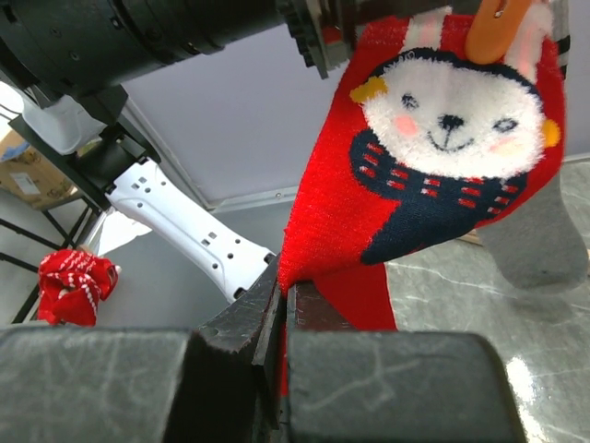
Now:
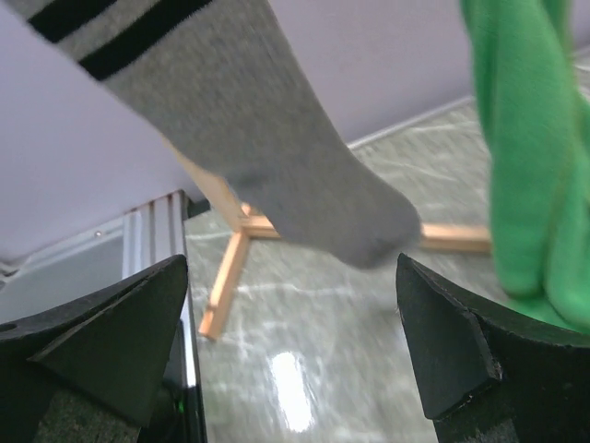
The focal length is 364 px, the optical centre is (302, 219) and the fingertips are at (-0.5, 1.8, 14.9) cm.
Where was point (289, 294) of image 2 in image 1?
[433, 278]
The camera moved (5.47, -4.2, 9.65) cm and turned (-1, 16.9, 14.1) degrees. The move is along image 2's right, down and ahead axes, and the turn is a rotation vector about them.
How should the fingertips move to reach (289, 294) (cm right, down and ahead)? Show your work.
Same point in image 1: (433, 278)
Lens distortion: small
Corrected for the turn = (433, 278) rotated by (1, -16.9, -14.1) degrees = (330, 249)
Disparity in y = 249 − 294 = -45 px
Pixels from centre = 249 − 219 = 30 px
Depth = (focal length × move down − pixels from centre × move ahead) / disparity = (364 × (-4.2) − 30 × 9.65) / (-45) = (-1528.8 − 289.5) / (-45) = -1818.3 / (-45) = 40.4 cm
Right of the camera = (x − centre x) × depth / focal length = (289 − 302) × 40.4 / 364 = -1.4 cm
Down from the camera = (y − centre y) × depth / focal length = (294 − 219) × 40.4 / 364 = 8.3 cm
From the fingertips = (right, down, depth) − fingertips = (-1.4, 8.3, 40.4) − (-0.5, 1.8, 14.9) = (-0.9, 6.5, 25.5) cm
Between the fingers? no
